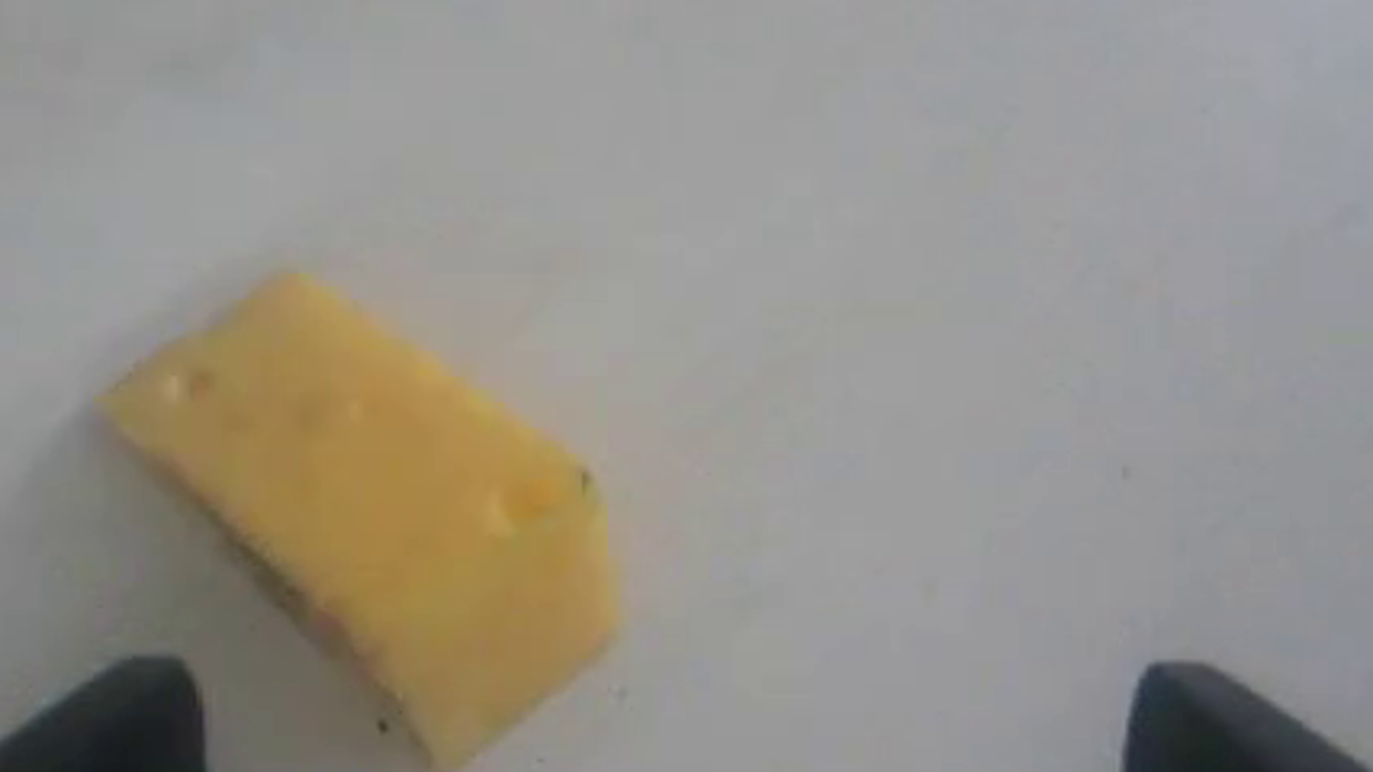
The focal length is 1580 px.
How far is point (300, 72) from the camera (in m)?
0.240
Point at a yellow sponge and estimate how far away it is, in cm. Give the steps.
Position in the image: (374, 516)
Endpoints: (286, 586), (486, 396)
Apparent size = sqrt((486 - 286)^2 + (586 - 396)^2) = 276 px
True size ≈ 3.2 cm
Distance = focal length * true size / apparent size = 1580 * 3.2 / 276 = 18.3 cm
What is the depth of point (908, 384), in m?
0.244
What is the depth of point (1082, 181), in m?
0.260
